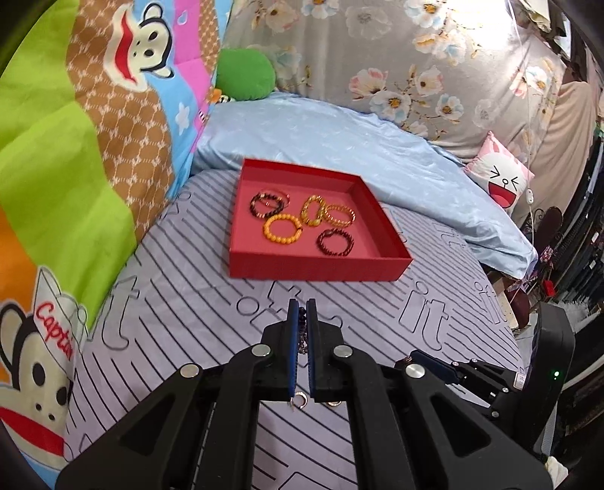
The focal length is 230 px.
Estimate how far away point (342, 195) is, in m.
0.477
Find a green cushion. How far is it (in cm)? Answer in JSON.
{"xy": [244, 72], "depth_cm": 75.8}
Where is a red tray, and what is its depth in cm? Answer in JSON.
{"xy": [271, 262], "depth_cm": 25.8}
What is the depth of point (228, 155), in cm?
44.3
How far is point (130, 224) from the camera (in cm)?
24.0
